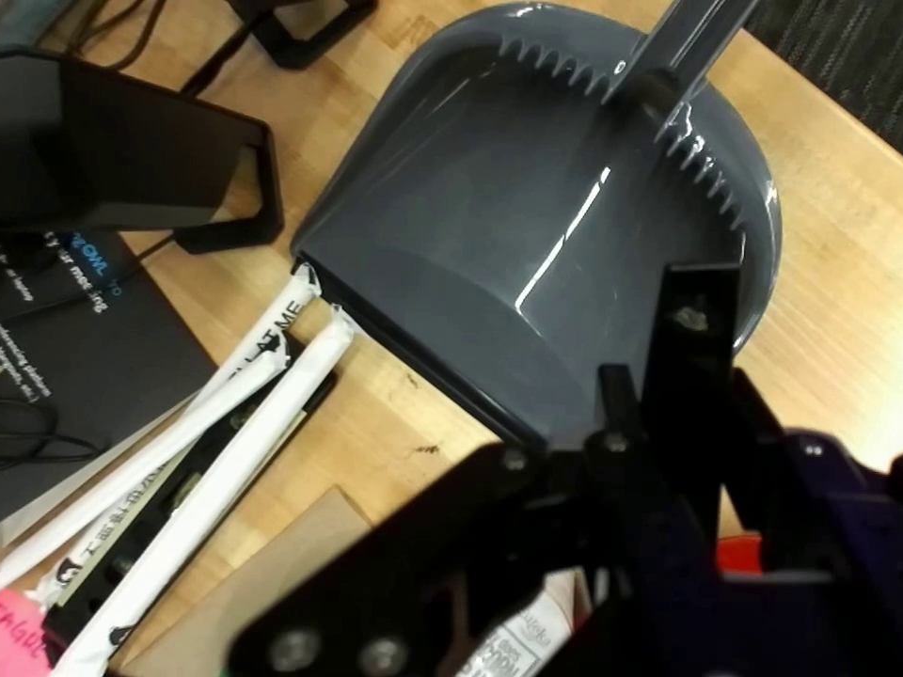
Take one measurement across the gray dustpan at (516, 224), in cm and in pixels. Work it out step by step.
True size ≈ 25.3 cm
Opposite edges: (300, 229), (780, 218)
Size in the image = √((780 − 300)² + (229 − 218)²) = 480 px
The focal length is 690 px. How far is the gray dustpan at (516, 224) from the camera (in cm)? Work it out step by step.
Depth = focal length × true size ÷ size in the image = 690 × 25.3 ÷ 480 = 36.4 cm
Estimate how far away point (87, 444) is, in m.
0.361
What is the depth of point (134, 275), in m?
0.397
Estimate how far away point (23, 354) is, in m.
0.377
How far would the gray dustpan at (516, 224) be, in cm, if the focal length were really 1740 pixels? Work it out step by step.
Depth = focal length × true size ÷ size in the image = 1740 × 25.3 ÷ 480 = 91.7 cm
